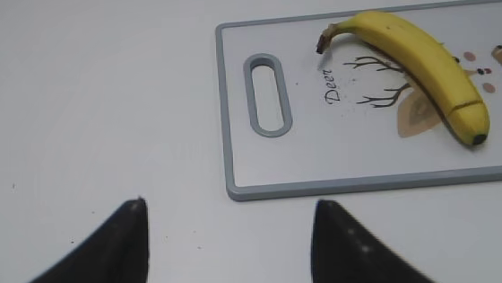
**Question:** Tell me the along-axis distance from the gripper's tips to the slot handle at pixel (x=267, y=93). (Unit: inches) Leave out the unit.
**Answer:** 13

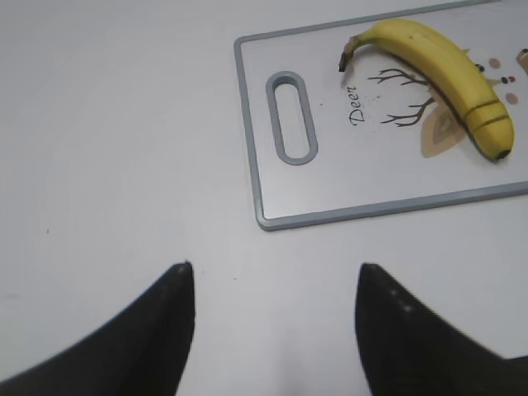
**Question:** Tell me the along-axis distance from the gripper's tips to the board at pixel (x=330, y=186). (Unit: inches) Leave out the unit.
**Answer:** 9

